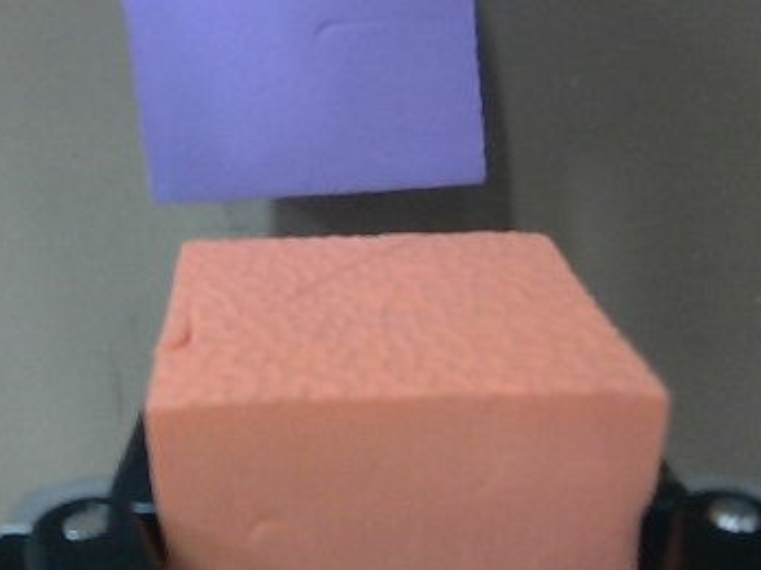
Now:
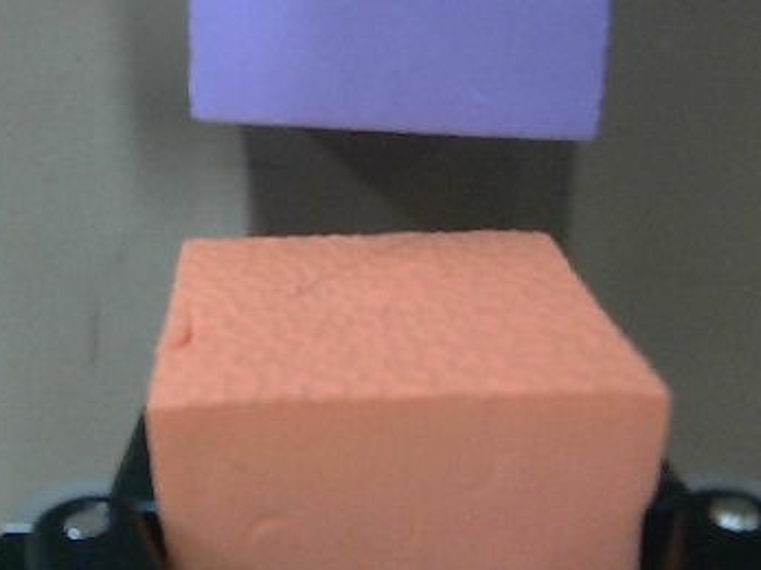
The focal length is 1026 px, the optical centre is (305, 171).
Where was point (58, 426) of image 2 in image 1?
[96, 474]
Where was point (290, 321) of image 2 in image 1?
moved
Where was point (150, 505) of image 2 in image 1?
on the gripper
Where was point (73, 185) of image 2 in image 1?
[84, 264]
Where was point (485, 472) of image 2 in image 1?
moved
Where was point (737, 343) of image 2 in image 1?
[682, 336]
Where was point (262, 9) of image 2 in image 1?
[196, 110]
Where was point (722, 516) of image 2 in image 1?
on the gripper
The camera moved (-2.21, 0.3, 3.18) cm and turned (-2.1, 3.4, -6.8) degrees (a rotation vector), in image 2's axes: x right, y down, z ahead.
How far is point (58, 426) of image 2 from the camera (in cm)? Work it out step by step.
Same point in image 1: (96, 474)
Lens distortion: small
Without the rotation = (96, 474) rotated by (2.1, -3.4, 6.8) degrees = (2, 407)
Parallax in x = 2 - 58 = -56 px
Pixels from centre = 2 - 305 = -303 px
Depth = (focal length · move right - pixels from centre · move ahead) / parallax = (1026 · (-2.21) - (-303) · 3.18) / (-56) = (-2267.46 - (-963.54)) / (-56) = -1303.92 / (-56) = 23.3 cm
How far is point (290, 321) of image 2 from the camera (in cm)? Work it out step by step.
Same point in image 1: it moved, so can't triangulate
Estimated depth ≈ 13.0 cm
